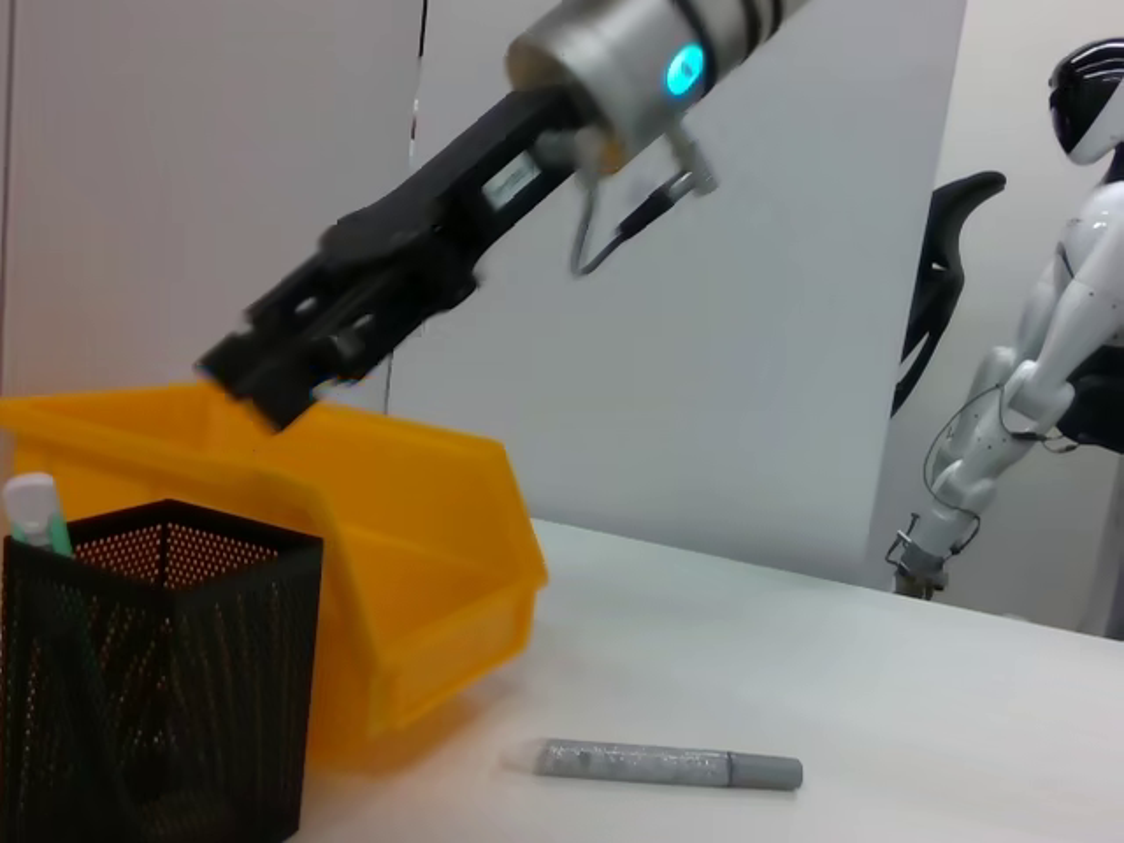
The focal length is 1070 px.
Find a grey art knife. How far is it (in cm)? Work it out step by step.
Pixel: (668, 766)
Endpoints: (506, 754), (800, 775)
Apparent size = √((800 - 506)² + (775 - 754)²) = 295 px
Real size ≈ 12.6 cm
Distance from the camera = focal length × real size / apparent size = 1070 × 12.6 / 295 = 45.7 cm
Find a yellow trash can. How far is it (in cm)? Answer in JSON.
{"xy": [422, 562], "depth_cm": 53.4}
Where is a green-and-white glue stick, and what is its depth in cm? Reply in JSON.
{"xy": [36, 510], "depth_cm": 33.8}
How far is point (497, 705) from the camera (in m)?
0.513
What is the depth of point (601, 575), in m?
0.733
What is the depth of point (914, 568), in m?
1.965
